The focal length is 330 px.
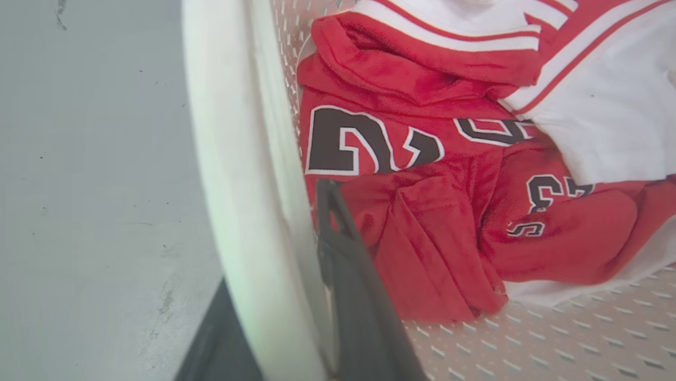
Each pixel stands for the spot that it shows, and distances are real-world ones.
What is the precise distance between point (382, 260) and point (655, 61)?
204mm

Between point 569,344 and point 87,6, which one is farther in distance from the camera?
point 87,6

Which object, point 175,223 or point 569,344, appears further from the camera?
point 175,223

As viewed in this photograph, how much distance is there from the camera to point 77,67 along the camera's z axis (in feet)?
0.672

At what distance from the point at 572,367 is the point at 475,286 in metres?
0.051

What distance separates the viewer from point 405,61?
186mm

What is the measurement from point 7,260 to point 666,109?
43.4 cm

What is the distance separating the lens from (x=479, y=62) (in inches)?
7.30

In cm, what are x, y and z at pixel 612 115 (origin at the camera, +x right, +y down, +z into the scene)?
(15.5, -4.2, 19.2)

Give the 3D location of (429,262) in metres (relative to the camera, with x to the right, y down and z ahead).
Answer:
(0.048, 0.038, 0.182)

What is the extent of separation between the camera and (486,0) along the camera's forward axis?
181mm

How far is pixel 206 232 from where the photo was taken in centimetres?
21.6

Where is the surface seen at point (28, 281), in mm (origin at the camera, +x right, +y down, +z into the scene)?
(-206, 62, 205)

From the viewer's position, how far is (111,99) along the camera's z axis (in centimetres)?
20.9

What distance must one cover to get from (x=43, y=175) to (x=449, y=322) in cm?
26.9

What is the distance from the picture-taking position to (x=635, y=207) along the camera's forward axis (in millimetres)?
195

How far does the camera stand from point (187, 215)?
21.5 centimetres

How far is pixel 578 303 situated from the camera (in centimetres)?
19.5

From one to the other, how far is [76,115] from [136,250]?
0.101 metres

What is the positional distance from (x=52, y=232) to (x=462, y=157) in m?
0.268

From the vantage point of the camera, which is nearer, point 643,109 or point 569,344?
point 569,344
